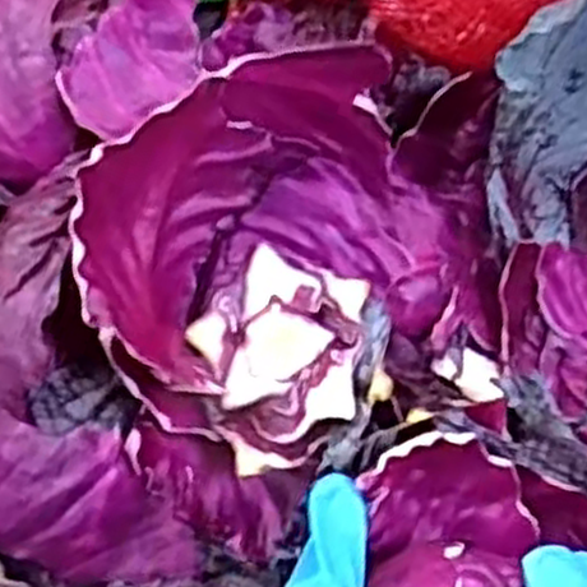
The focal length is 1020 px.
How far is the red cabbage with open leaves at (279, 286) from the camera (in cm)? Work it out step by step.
Edge pixels: (284, 51), (284, 469)
Physical size ≈ 15.3 cm
Apparent size = 469 − 51 = 418 px
Depth = focal length × physical size ÷ apparent size = 1020 × 15.3 ÷ 418 = 37.3 cm
